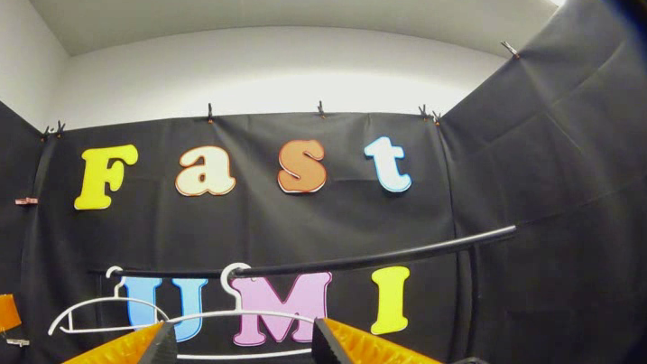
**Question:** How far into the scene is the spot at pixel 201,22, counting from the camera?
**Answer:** Approximately 1.94m.

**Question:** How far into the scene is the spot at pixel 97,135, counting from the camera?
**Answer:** Approximately 0.97m.

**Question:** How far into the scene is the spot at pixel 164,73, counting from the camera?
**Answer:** Approximately 1.74m.

